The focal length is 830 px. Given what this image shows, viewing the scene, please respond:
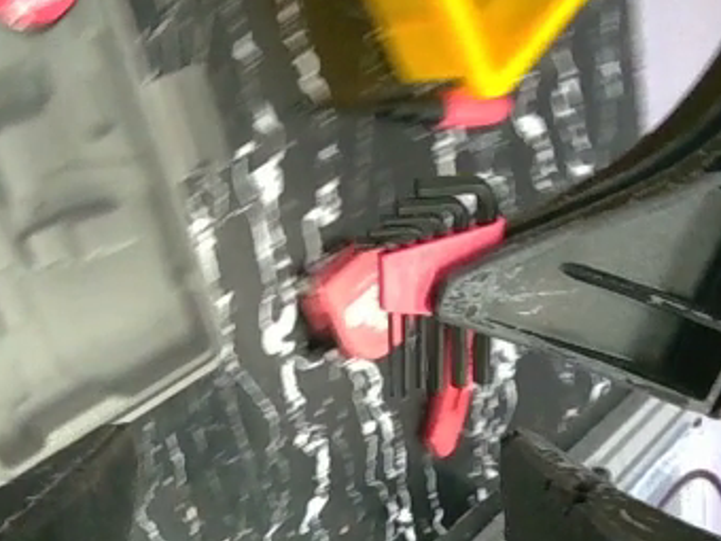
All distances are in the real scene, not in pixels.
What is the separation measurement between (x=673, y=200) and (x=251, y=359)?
0.240 metres

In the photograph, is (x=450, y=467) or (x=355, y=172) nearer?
(x=355, y=172)

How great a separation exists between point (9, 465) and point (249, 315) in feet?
0.462

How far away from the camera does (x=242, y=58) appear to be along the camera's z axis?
39.6 centimetres

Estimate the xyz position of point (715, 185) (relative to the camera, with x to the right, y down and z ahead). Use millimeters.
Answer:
(89, -21, 214)

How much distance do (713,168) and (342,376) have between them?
0.271 m

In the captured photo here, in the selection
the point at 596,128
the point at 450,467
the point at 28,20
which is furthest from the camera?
the point at 596,128

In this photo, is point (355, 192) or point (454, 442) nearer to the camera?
point (355, 192)

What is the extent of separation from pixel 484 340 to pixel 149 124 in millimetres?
300

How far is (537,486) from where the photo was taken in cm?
11.7

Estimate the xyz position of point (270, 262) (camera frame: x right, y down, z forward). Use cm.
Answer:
(-4.5, -0.4, 41.3)

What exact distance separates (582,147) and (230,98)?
33.9cm

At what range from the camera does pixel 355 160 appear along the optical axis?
45.6 centimetres

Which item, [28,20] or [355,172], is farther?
[355,172]

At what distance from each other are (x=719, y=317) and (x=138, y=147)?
8.58 inches

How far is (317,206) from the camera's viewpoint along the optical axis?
1.431 feet

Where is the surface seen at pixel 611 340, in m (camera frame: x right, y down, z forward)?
(0.070, 0.020, 0.233)

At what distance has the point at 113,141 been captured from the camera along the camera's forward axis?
320 millimetres

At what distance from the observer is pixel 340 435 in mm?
456

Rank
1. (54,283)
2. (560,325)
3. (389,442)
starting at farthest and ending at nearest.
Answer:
1. (389,442)
2. (54,283)
3. (560,325)

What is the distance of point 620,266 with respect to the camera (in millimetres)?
226

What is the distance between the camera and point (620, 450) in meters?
0.724

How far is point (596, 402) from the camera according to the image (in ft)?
2.248
